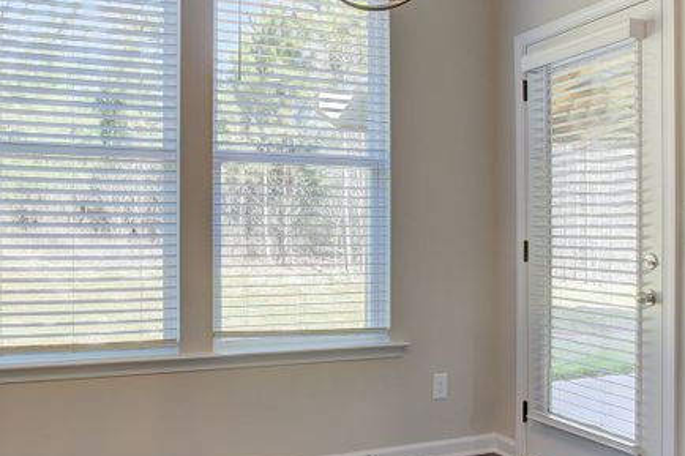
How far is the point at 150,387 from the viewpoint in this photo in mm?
3142

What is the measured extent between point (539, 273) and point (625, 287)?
56 cm

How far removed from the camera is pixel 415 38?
3.70 metres

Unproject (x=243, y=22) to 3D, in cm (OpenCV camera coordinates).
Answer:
(-46, -95, 331)

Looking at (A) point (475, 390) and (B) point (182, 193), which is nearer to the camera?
(B) point (182, 193)

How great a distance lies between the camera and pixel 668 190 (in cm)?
286

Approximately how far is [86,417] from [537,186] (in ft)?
7.73

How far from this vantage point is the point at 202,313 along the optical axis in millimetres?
3236

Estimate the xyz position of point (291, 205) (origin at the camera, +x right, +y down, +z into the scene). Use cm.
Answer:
(-25, -11, 342)

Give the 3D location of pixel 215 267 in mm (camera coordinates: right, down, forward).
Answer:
(-582, 179, 3257)

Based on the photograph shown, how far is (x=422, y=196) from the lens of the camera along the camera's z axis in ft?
12.2

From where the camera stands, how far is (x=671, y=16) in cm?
285

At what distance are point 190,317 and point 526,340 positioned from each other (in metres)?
1.69

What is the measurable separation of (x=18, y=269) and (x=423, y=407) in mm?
2074

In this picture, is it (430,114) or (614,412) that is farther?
(430,114)

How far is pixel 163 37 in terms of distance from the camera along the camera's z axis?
3157mm

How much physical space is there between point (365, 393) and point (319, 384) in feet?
0.84

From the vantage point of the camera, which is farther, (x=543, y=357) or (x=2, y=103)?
(x=543, y=357)

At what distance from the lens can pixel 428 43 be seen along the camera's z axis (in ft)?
12.3

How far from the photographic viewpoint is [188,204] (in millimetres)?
3203

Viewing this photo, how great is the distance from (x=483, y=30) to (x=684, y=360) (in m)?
1.96
